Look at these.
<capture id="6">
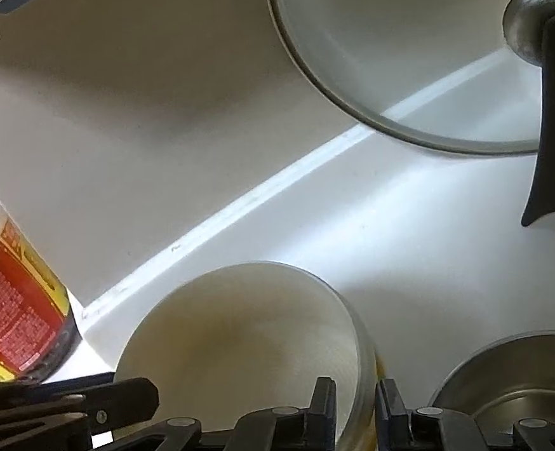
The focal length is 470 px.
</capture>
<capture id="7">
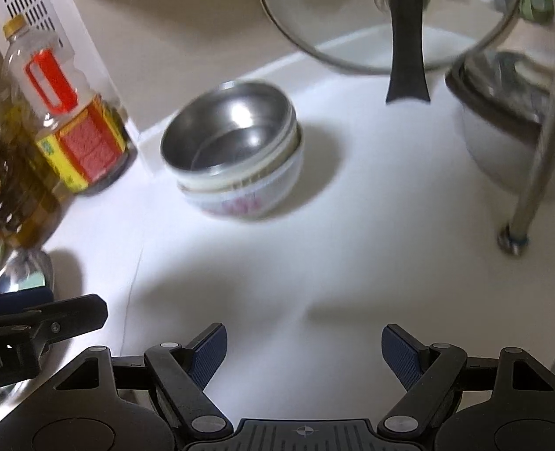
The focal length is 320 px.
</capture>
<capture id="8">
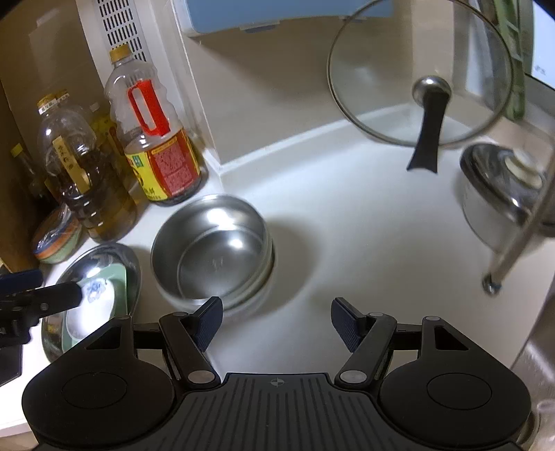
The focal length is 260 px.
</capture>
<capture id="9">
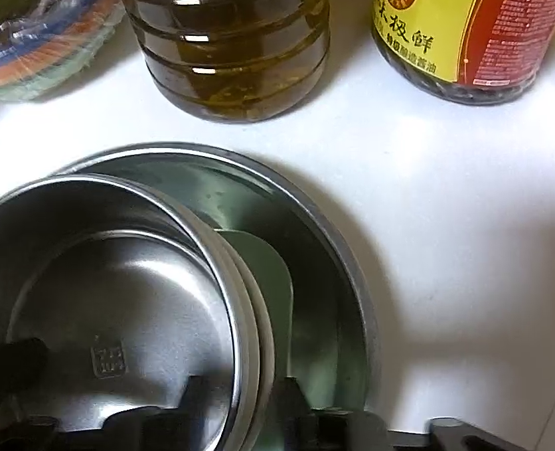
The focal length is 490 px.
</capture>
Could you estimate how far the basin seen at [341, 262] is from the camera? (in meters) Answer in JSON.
{"answer_m": 0.209}
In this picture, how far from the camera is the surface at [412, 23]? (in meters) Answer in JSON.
{"answer_m": 0.244}
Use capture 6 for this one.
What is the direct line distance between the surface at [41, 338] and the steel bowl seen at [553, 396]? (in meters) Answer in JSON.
{"answer_m": 0.368}
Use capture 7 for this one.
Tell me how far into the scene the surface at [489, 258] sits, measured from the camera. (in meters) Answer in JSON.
{"answer_m": 0.223}
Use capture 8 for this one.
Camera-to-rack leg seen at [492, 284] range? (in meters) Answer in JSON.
{"answer_m": 0.228}
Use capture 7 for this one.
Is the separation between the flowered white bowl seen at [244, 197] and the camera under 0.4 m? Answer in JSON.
{"answer": true}
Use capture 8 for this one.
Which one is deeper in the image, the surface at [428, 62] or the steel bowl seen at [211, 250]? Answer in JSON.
{"answer": "surface at [428, 62]"}
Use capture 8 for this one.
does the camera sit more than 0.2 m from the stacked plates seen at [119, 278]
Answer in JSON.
{"answer": true}
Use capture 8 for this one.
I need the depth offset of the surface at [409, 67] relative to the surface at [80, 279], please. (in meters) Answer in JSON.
{"answer_m": 0.088}
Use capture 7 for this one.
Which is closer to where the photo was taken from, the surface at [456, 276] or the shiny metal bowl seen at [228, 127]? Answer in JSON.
{"answer": "surface at [456, 276]"}
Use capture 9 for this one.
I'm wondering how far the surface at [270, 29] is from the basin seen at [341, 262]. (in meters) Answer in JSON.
{"answer_m": 0.115}
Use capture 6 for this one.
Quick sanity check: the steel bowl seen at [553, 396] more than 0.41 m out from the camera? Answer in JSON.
{"answer": false}
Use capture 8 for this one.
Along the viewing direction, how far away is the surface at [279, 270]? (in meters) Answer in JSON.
{"answer_m": 0.311}
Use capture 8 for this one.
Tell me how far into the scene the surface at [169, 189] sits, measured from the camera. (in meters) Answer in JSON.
{"answer_m": 0.408}
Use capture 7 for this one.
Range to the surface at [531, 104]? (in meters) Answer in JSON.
{"answer_m": 0.193}
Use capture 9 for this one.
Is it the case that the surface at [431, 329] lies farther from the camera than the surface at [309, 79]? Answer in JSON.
{"answer": false}
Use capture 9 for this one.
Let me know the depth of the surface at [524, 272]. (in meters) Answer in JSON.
{"answer_m": 0.239}
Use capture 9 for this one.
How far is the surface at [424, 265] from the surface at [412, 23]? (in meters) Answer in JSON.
{"answer_m": 0.128}
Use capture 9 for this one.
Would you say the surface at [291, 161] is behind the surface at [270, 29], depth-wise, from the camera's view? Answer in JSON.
{"answer": true}
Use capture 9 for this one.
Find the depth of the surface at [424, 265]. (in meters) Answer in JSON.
{"answer_m": 0.244}
